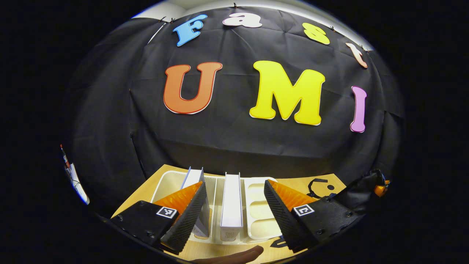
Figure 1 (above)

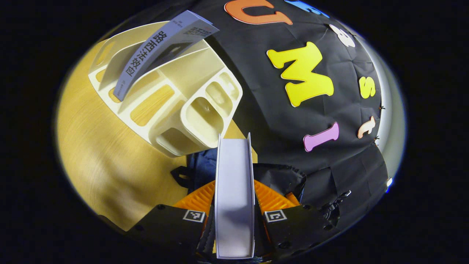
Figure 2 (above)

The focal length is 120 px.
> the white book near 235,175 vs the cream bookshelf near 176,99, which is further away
The cream bookshelf
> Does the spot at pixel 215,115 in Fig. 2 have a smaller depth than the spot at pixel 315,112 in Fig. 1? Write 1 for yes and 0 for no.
1
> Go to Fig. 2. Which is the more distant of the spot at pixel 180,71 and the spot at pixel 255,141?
The spot at pixel 255,141
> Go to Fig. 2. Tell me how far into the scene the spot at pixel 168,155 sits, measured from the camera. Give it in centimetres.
Approximately 23.3 cm
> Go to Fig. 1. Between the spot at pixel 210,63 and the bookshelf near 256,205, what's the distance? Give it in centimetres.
Approximately 62.5 cm
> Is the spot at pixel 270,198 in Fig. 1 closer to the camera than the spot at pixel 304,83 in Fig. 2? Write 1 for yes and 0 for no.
1
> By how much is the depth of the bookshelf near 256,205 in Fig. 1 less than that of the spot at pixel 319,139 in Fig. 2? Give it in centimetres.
35.7 cm
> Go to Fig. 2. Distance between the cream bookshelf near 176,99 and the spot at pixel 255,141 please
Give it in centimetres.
Approximately 55.1 cm
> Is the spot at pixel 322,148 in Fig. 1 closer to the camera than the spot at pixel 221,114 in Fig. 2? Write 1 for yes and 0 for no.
0
